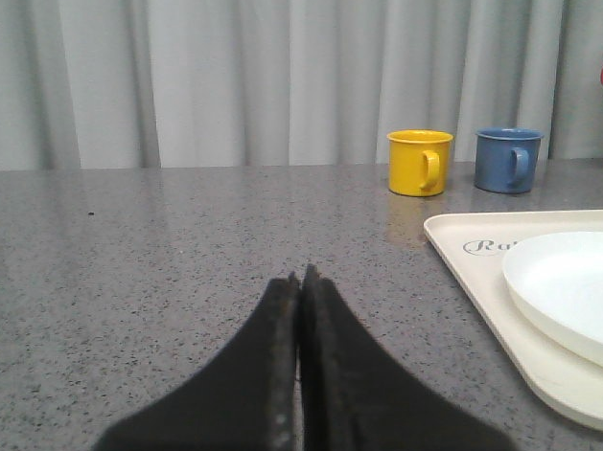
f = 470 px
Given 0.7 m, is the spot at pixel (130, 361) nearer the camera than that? Yes
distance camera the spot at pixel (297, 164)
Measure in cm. 72.7 cm
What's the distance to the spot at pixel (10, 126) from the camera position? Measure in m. 0.694 m
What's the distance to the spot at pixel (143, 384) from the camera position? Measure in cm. 25.5 cm
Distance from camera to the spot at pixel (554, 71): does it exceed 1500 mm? No
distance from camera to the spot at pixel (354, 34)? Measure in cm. 67.3 cm
